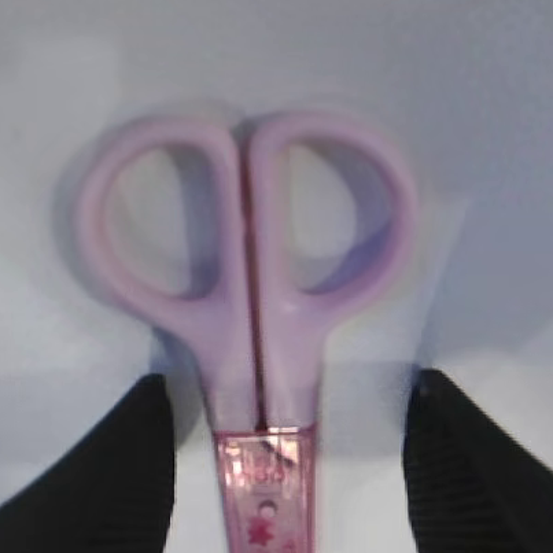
Prompt: Do you know how far the fingertips are from the scissors seen at column 258, row 297 (cm)? Round it.
Response: Around 2 centimetres.

